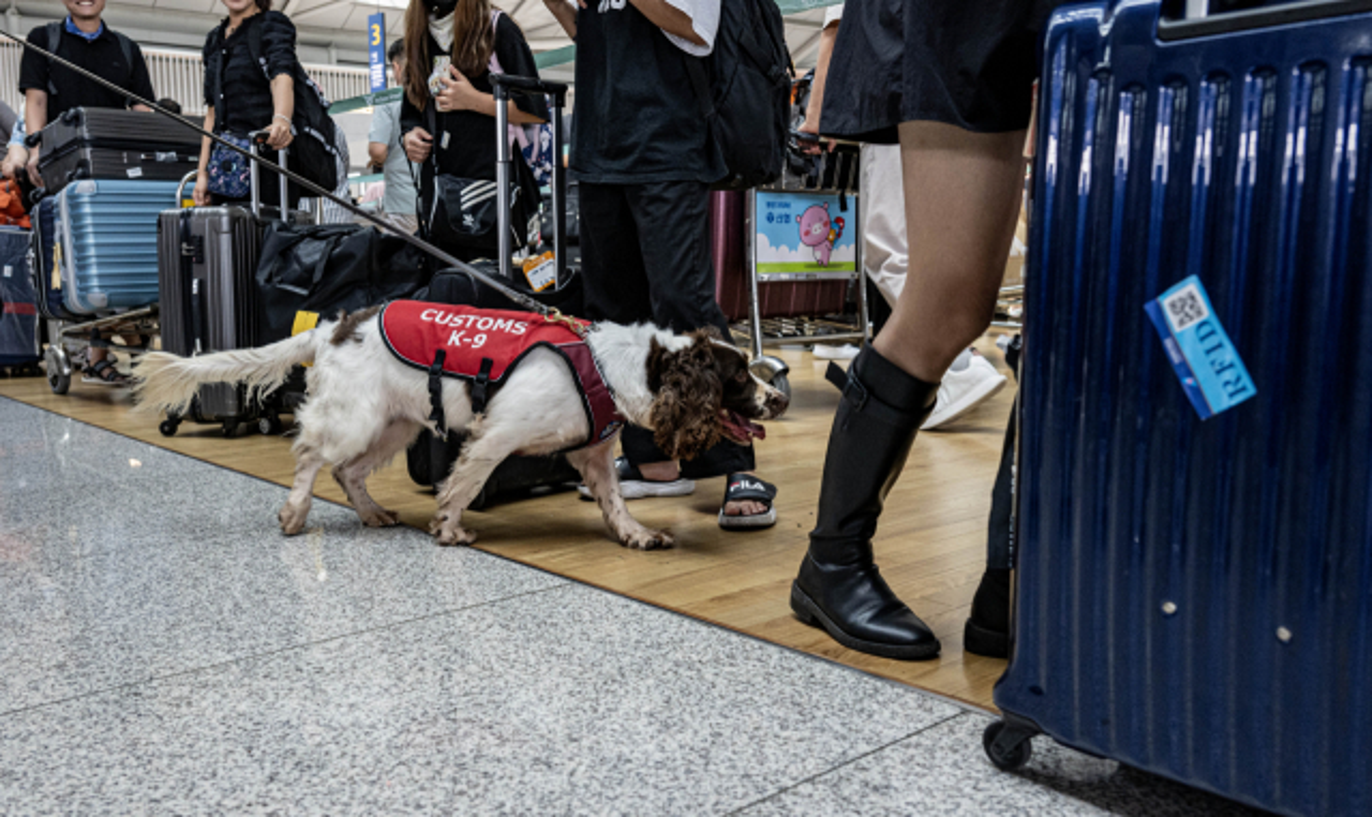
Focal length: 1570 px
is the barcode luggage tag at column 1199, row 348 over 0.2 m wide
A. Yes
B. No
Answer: B
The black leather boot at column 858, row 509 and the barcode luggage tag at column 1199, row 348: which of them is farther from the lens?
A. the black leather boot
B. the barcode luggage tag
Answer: A
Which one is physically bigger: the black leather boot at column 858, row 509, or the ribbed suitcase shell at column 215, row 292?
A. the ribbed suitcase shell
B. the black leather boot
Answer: A
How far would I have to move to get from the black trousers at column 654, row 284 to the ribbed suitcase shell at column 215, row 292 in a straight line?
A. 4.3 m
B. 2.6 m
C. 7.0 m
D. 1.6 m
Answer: D
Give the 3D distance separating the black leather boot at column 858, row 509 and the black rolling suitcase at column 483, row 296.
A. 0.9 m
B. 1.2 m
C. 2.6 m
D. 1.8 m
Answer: B
